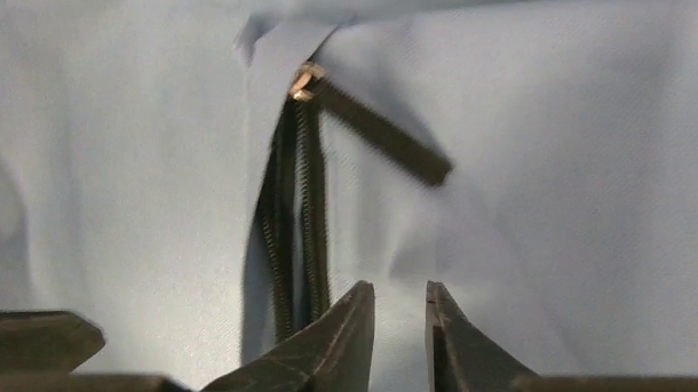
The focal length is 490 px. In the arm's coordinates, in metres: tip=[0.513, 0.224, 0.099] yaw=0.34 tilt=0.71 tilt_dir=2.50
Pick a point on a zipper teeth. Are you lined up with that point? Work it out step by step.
Zipper teeth: pixel (307, 206)
Spot straight below the gripper: (407, 285)
Offset right in the picture ≈ -0.032 m
Offset up in the picture ≈ 0.024 m
Picture right, in the arm's axes = (cos(yaw), sin(yaw)) = (cos(0.34), sin(0.34)) = (0.943, 0.333)
Picture up, in the arm's axes = (-sin(yaw), cos(yaw)) = (-0.333, 0.943)
Move = offset right · picture right + offset up · picture up = -0.032 · (0.943, 0.333) + 0.024 · (-0.333, 0.943) = (-0.038, 0.012) m
New position = tip + move = (0.513, 0.224) + (-0.038, 0.012) = (0.475, 0.236) m
Length of the move = √((-0.038)² + 0.012²) = 0.040 m
Lined up (within 0.02 m)? 0.040 ≥ 0.02, so no
